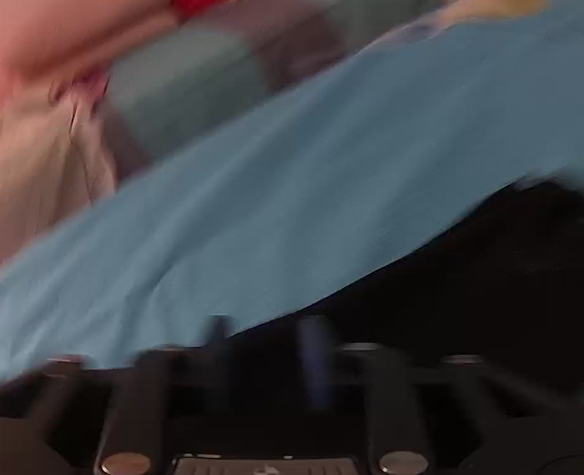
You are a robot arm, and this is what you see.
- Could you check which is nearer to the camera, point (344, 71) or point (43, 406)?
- Point (43, 406) is closer to the camera.
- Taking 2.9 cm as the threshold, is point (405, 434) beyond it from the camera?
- yep
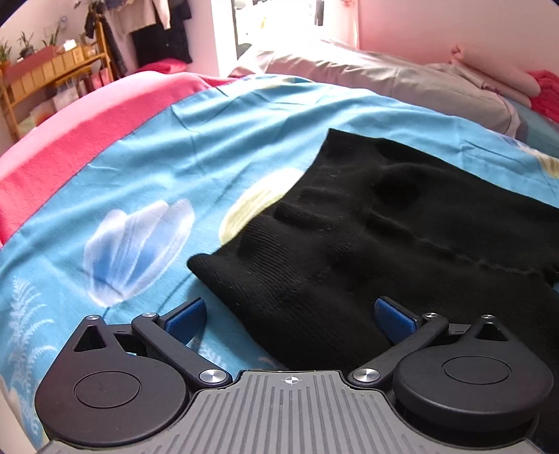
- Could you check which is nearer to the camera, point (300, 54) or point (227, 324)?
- Point (227, 324) is closer to the camera.
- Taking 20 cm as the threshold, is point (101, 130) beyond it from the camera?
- yep
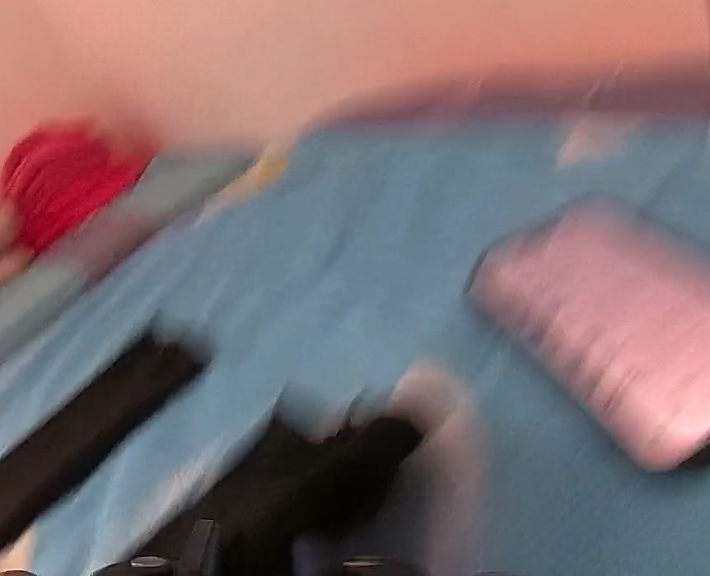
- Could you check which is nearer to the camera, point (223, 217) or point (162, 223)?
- Point (223, 217) is closer to the camera.
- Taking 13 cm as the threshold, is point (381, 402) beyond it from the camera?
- yep
